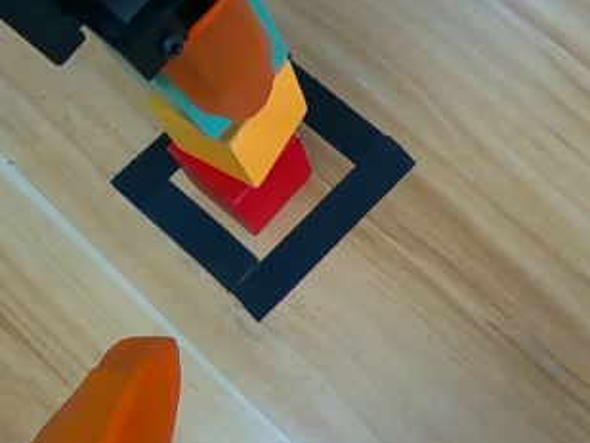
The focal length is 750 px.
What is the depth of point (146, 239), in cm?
34.7
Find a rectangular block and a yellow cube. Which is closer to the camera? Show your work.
Rectangular block: pixel (254, 207), depth ~ 32.5 cm
Yellow cube: pixel (249, 149), depth ~ 27.9 cm
Depths: 27.9 < 32.5
Closer to the camera: yellow cube
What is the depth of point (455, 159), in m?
0.342
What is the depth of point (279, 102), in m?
0.282
